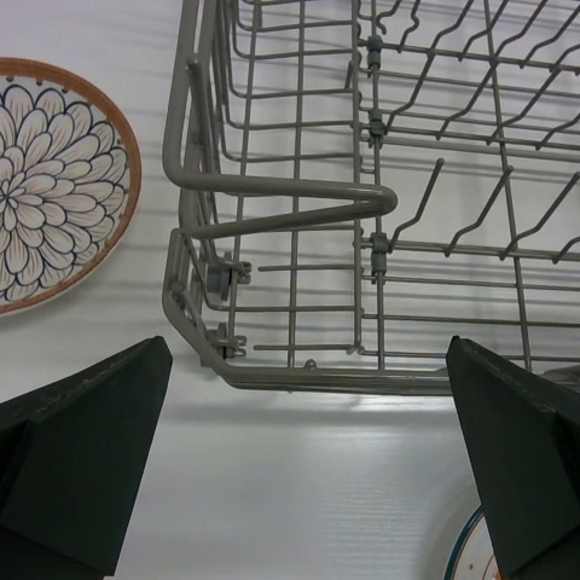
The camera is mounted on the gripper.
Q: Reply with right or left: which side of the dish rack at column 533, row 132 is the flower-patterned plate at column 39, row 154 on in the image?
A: Left.
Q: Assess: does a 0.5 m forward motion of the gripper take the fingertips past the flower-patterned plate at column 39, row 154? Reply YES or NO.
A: YES.
